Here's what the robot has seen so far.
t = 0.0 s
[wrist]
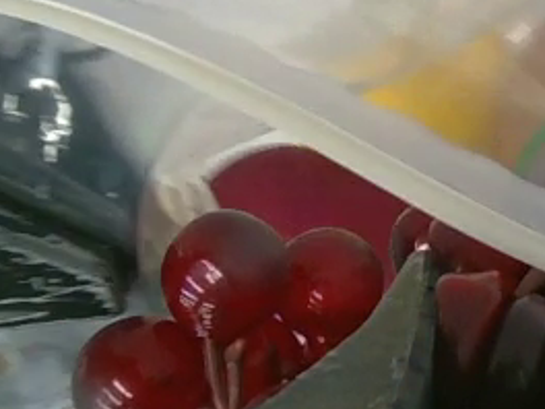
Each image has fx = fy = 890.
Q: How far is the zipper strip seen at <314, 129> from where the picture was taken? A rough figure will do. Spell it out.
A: twelve centimetres
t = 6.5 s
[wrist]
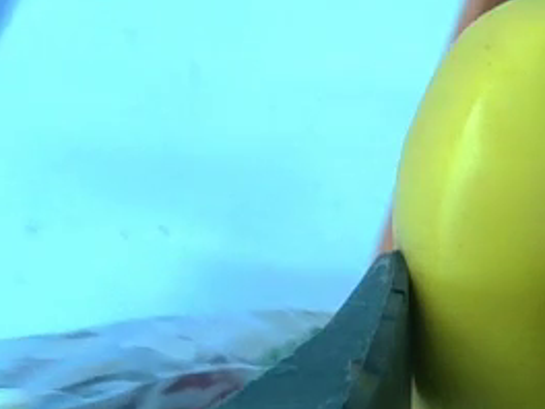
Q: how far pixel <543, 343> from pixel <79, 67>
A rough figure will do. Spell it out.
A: sixty-six centimetres
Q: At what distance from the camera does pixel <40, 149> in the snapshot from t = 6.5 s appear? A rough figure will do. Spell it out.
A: seventy-four centimetres
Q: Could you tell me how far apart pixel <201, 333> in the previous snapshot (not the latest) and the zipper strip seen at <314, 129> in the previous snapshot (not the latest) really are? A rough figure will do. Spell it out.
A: four centimetres
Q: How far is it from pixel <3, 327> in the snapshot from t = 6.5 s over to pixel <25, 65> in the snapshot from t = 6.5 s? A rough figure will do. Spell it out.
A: twenty-three centimetres
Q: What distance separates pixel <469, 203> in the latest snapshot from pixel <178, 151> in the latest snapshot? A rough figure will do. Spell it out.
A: fifty-two centimetres
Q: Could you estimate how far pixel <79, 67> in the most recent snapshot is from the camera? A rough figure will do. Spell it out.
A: seventy-five centimetres
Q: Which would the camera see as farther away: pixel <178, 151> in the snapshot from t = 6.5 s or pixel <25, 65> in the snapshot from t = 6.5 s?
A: pixel <25, 65> in the snapshot from t = 6.5 s
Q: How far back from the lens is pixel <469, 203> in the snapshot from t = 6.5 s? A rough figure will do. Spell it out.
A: thirteen centimetres
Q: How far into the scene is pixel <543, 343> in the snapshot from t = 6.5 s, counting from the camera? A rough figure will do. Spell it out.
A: thirteen centimetres
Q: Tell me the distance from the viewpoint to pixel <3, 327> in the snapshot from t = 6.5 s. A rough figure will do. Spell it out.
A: sixty-eight centimetres
